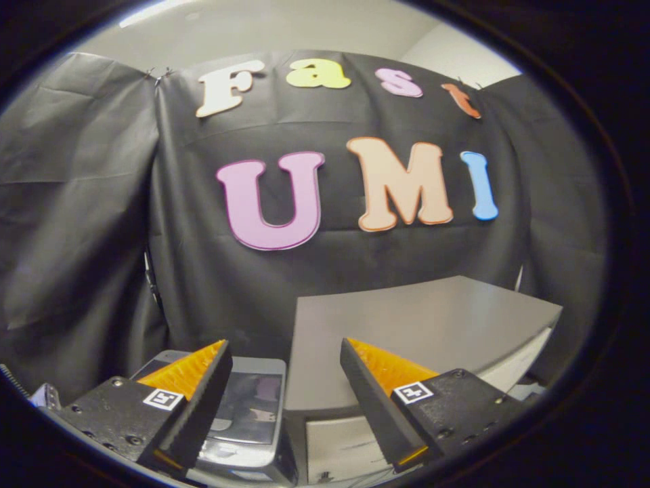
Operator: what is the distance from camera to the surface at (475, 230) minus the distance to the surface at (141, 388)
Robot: about 24.1in
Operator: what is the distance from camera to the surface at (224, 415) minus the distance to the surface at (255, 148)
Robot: about -12.2in
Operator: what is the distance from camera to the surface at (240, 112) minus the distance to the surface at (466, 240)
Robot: about -4.0in
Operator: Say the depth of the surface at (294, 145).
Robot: about 22.7in
